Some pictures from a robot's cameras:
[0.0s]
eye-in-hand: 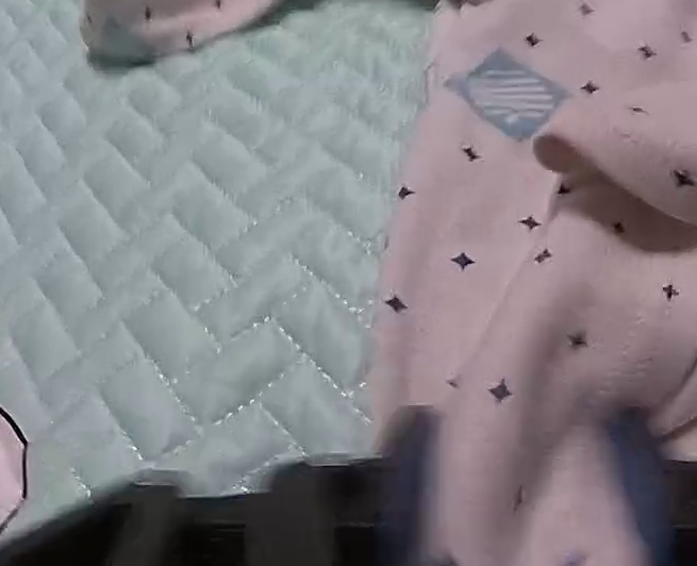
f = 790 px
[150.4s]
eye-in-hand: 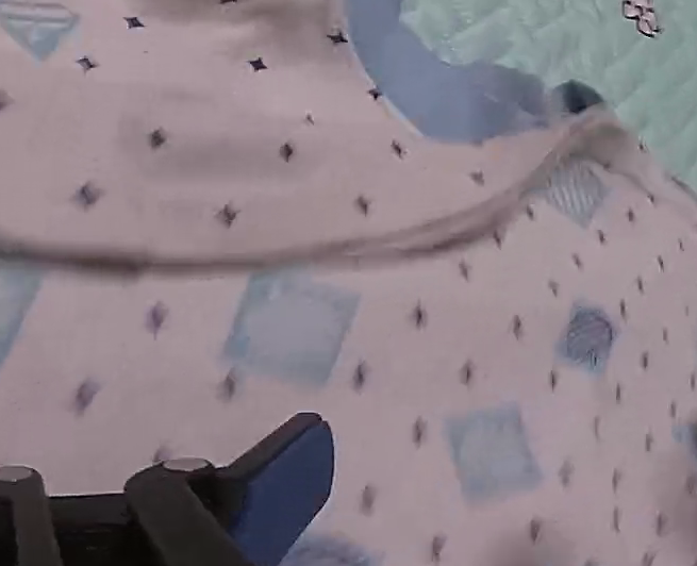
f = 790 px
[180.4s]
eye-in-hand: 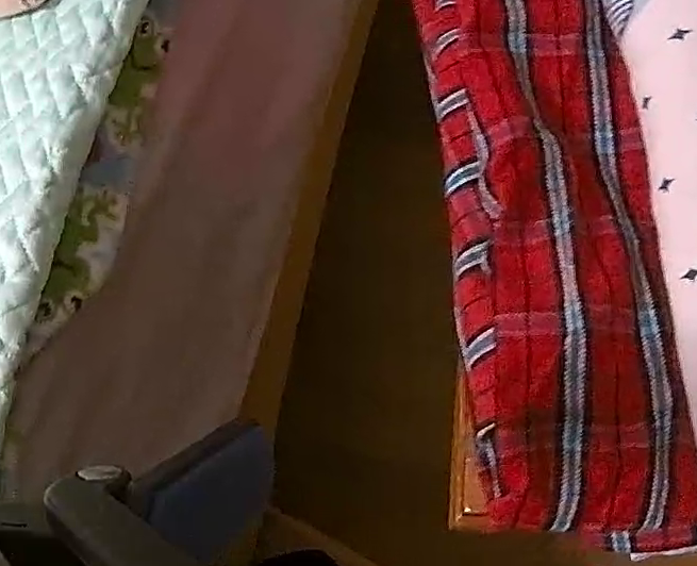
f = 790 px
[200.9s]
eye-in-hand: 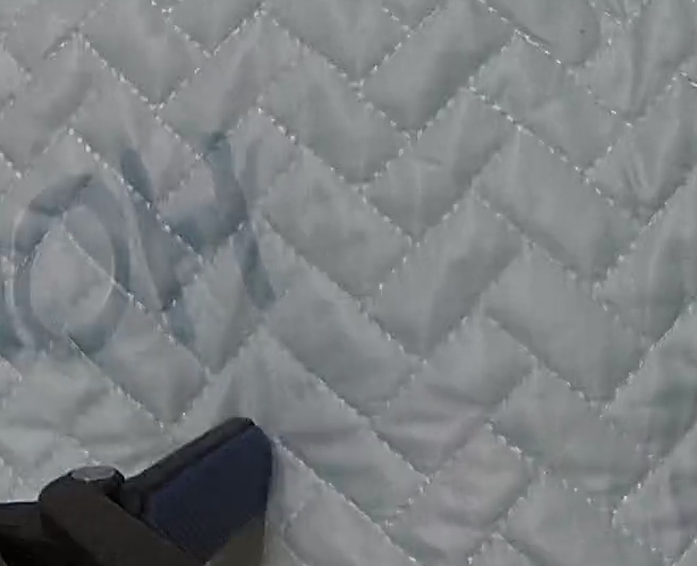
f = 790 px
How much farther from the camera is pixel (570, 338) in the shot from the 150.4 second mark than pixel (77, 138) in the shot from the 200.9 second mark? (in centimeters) 9 cm
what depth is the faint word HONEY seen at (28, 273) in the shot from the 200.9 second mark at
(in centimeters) 16 cm
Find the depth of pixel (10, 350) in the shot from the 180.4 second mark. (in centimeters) 36 cm
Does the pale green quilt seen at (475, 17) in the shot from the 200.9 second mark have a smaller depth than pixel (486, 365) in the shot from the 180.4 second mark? yes
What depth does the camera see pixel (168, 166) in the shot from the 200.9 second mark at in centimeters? 16 cm
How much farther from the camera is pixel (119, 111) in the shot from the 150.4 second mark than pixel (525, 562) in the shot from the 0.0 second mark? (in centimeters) 6 cm
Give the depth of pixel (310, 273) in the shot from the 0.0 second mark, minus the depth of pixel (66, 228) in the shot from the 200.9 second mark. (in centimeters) 5 cm
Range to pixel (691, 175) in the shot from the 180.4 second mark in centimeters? 19 cm
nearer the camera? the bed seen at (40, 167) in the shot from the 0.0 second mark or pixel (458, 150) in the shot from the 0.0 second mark pixel (458, 150) in the shot from the 0.0 second mark
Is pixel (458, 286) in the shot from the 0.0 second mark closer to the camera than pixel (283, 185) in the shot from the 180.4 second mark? yes
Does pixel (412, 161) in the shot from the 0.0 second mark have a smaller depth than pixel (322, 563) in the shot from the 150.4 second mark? no
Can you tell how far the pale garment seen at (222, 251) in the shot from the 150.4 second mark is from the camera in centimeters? 19 cm
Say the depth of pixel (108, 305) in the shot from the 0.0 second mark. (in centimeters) 22 cm
